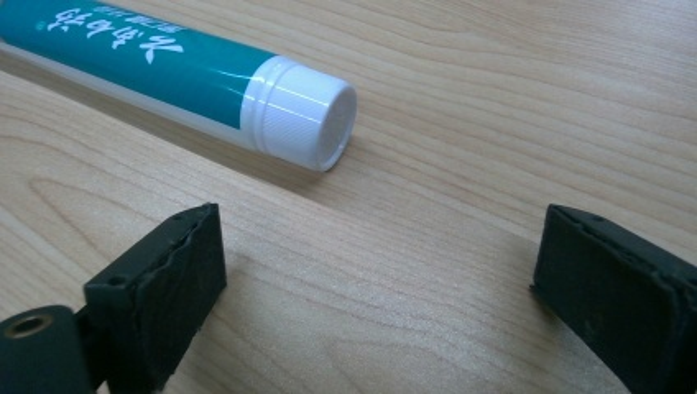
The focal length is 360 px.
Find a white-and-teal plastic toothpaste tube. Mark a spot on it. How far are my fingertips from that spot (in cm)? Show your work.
Where the fingertips would meet: pixel (376, 217), depth ~ 11.2 cm
White-and-teal plastic toothpaste tube: pixel (211, 82), depth ~ 9.8 cm
Ahead = object depth - fingertip depth = 9.8 - 11.2 = -1.4 cm
Right of the fingertips ~ -4.7 cm
Down from the fingertips ~ -3.8 cm
Total distance = sqrt(ahead**2 + right**2 + down**2) = sqrt((-1.4)**2 + (-4.7)**2 + (-3.8)**2) = 6.2 cm
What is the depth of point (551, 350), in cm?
9.2
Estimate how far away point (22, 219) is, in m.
0.109
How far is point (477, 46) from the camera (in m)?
0.143
